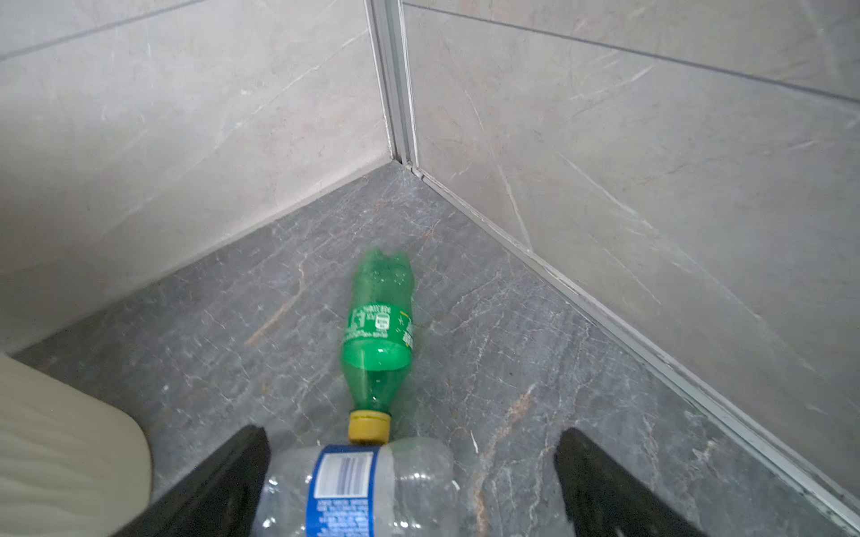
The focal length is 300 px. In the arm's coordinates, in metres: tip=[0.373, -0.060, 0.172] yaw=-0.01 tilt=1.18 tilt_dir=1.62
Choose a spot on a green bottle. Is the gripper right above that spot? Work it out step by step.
Green bottle: pixel (377, 340)
Spot straight below the gripper: (432, 489)
Offset right in the image ≈ -0.037 m
Offset up in the image ≈ 0.091 m
Image right, in the arm's axes = (cos(yaw), sin(yaw)) = (cos(-0.01), sin(-0.01)) = (1.000, -0.010)
Image up, in the arm's axes = (-sin(yaw), cos(yaw)) = (0.010, 1.000)
Move = offset right × image right + offset up × image up = -0.037 × (1.000, -0.010) + 0.091 × (0.010, 1.000) = (-0.036, 0.091) m
Goal = tip + move = (0.373, -0.060) + (-0.036, 0.091) = (0.337, 0.031) m
Length of the move = √((-0.036)² + 0.091²) = 0.098 m
Lined up (within 0.02 m)? 0.098 ≥ 0.02, so no
